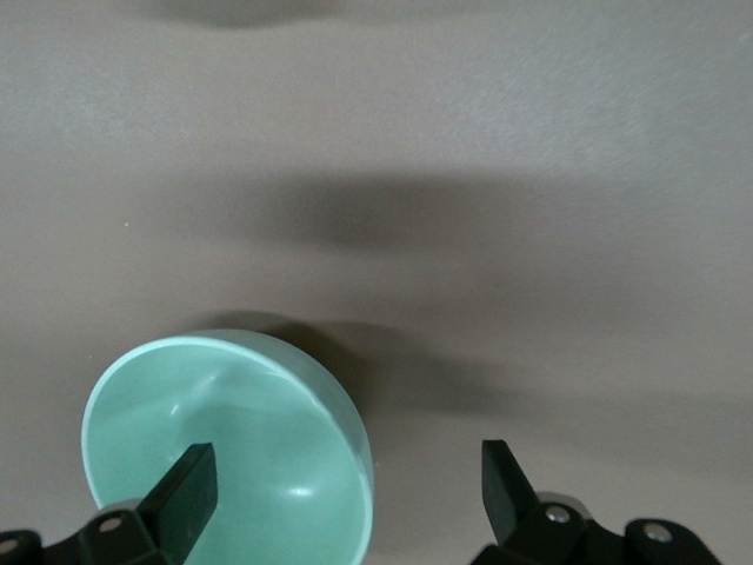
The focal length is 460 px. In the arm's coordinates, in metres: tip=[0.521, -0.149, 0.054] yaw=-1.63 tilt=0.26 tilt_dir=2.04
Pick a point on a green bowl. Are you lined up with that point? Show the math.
Green bowl: at (247, 393)
Where the gripper would land: (355, 436)
Error right in the image ≈ -0.069 m
Error up in the image ≈ -0.012 m (measured in the arm's xy plane; from this camera angle, the point appears above the landing spot)
Image right, in the arm's axes = (cos(yaw), sin(yaw)) = (cos(-1.63), sin(-1.63)) = (-0.059, -0.998)
Image up, in the arm's axes = (-sin(yaw), cos(yaw)) = (0.998, -0.059)
Move = error right · image right + error up · image up = -0.069 · (-0.059, -0.998) + (-0.012) · (0.998, -0.059) = (-0.008, 0.070) m
New position = tip + move = (0.521, -0.149) + (-0.008, 0.070) = (0.513, -0.079) m
Length of the move = √((-0.008)² + 0.070²) = 0.070 m
Lined up (within 0.02 m)? 0.070 ≥ 0.02, so no
